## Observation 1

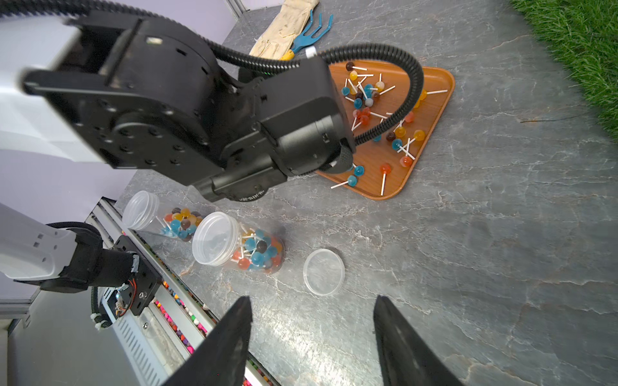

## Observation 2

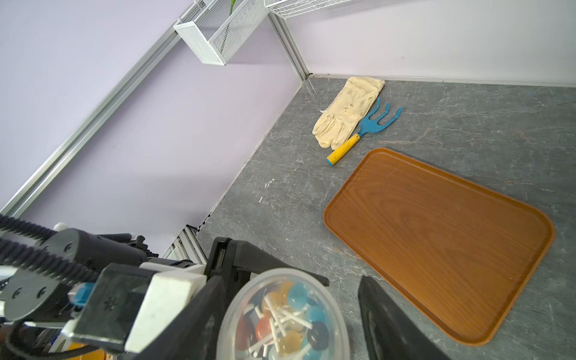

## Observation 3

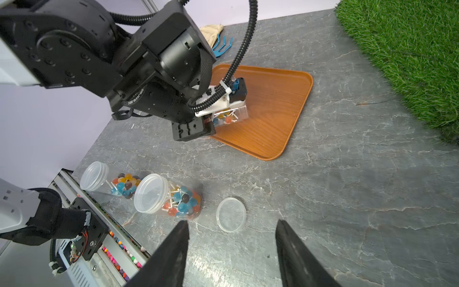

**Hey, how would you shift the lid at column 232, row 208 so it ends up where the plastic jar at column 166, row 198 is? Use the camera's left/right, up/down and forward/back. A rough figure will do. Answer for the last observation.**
Left by 0.10 metres, up by 0.04 metres and back by 0.06 metres

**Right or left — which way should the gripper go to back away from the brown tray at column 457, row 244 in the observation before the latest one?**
Left

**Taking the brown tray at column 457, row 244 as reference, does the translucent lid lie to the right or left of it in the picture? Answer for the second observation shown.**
Left

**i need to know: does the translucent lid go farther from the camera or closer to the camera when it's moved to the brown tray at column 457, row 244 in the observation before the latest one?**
Farther

